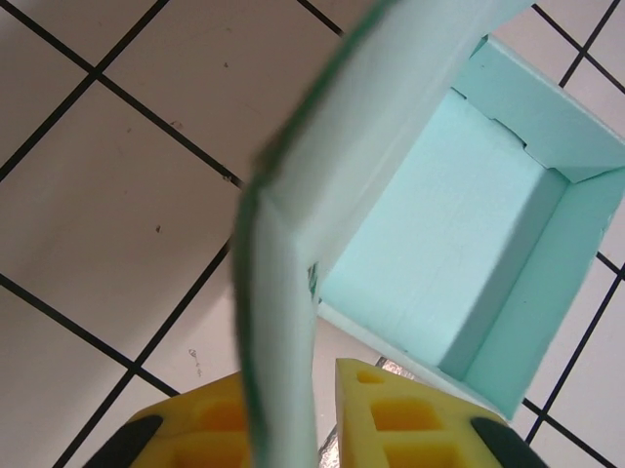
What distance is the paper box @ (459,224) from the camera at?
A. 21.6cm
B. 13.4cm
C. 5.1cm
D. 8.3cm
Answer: A
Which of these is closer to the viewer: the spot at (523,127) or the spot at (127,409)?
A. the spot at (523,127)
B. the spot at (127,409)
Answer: B
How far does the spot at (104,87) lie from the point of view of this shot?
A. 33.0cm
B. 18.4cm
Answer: B
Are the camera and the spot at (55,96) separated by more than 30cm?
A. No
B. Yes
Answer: A
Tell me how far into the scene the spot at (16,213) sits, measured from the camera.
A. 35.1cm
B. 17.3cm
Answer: B
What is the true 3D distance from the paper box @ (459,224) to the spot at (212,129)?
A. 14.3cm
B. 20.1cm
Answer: A
